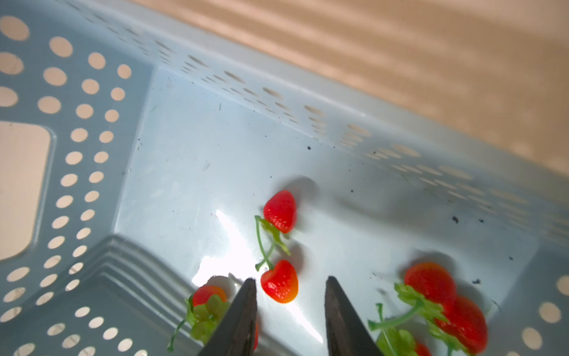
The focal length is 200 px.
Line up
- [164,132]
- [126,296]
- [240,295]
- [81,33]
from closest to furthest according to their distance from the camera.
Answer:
[240,295], [81,33], [164,132], [126,296]

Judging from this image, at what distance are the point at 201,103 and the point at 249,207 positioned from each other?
3.06 inches

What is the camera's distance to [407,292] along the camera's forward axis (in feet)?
0.397

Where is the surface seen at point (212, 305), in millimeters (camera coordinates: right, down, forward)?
(-51, 84, 144)

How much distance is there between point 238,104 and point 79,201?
124 mm

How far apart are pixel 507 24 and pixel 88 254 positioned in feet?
1.033

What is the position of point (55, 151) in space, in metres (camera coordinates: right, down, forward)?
(-0.130, -0.014, 0.115)

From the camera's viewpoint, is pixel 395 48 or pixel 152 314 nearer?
pixel 395 48

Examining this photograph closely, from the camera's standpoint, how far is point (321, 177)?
134mm

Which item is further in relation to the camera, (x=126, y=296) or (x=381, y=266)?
(x=126, y=296)

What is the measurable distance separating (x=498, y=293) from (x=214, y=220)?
183 mm

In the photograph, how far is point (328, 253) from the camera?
0.138m

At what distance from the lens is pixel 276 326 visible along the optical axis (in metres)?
0.150

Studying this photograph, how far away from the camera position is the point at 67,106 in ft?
0.365

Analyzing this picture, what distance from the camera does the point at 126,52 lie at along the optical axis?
0.126 m

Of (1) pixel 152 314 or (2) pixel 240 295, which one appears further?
(1) pixel 152 314

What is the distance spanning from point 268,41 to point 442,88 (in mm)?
112

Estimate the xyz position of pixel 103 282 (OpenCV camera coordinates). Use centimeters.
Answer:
(-16.1, 8.7, 18.1)

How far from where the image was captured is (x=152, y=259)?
168mm

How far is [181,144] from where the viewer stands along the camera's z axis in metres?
0.153

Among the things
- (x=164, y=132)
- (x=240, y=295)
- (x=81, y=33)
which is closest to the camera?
(x=240, y=295)

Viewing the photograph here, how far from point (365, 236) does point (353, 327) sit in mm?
72

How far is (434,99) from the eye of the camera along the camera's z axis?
0.122m
